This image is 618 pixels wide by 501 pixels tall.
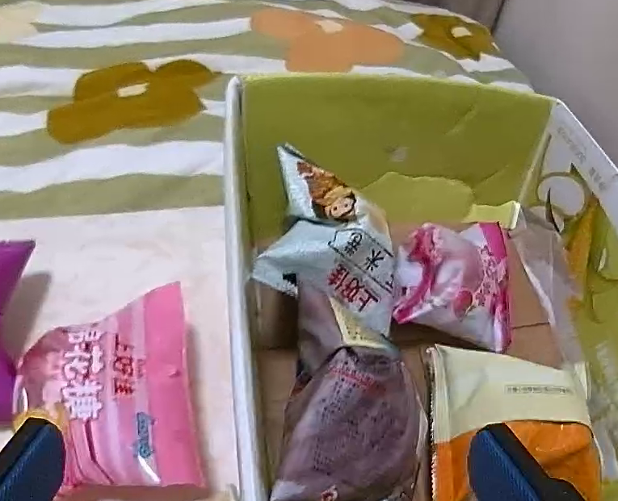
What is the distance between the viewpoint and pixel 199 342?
31.1cm

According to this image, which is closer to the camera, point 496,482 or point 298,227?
point 496,482

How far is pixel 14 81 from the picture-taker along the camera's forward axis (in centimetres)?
74.7

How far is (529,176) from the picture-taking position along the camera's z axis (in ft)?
1.237

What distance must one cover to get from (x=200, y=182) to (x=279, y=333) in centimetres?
38.8

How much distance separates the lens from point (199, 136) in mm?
695

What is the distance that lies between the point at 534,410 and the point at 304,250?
0.497 ft

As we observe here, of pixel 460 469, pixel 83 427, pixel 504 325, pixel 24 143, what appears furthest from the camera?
pixel 24 143

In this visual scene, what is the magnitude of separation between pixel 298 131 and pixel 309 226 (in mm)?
75

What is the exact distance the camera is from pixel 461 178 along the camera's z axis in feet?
1.256

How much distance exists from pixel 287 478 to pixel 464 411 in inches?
4.87

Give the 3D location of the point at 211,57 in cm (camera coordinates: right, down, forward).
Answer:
(-16.8, -34.6, 83.2)

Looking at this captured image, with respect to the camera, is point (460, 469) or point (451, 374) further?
point (451, 374)

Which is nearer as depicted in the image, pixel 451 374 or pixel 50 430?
pixel 50 430

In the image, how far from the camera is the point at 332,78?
1.006 feet

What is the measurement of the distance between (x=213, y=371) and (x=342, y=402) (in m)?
0.120

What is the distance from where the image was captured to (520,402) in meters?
0.243

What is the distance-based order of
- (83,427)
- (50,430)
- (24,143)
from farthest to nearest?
(24,143)
(83,427)
(50,430)

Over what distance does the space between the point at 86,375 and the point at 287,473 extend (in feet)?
0.363

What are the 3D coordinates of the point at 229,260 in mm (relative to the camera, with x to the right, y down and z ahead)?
(-32, 4, 203)

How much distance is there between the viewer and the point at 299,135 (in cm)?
32.2

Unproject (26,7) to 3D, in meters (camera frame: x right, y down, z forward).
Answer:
(-0.613, -0.559, 0.888)

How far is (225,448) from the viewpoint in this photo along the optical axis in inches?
10.47
